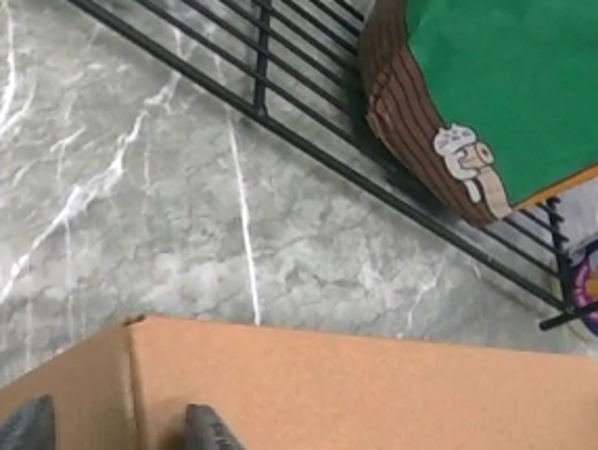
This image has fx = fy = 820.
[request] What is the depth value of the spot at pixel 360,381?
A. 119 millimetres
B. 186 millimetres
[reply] B
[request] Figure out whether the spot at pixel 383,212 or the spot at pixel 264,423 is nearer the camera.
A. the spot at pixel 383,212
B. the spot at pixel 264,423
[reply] B
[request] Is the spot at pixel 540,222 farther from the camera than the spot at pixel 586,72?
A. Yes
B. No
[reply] A
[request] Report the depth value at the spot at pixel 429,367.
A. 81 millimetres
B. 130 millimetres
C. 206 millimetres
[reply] C
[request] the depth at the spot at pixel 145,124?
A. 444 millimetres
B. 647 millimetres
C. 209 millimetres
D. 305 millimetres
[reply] D
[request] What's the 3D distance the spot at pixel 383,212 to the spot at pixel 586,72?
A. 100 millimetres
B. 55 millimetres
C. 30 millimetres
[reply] A
